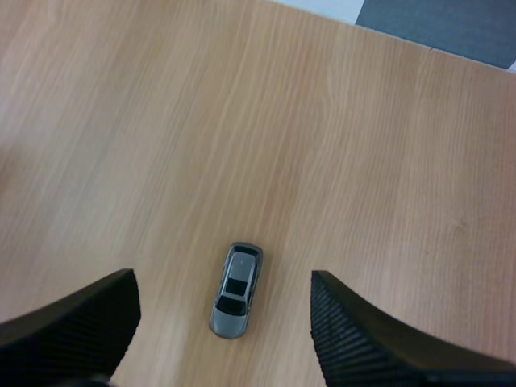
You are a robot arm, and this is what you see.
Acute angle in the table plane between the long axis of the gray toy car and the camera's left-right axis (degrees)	76
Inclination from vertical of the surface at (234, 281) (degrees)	84
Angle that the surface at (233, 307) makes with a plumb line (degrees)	72
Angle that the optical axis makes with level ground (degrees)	77
